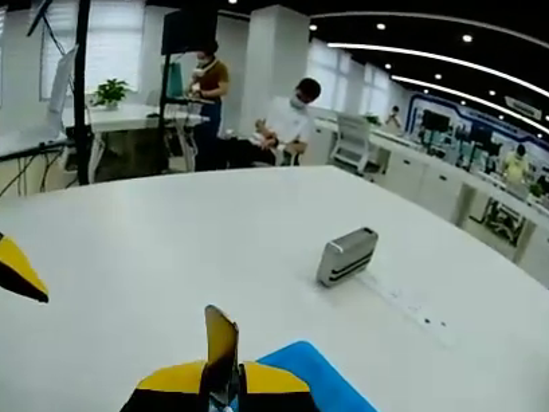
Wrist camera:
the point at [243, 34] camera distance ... 156.4 inches
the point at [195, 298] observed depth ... 12.8 inches
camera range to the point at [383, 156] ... 103.4 inches
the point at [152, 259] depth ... 14.8 inches
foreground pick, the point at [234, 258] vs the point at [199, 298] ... the point at [199, 298]
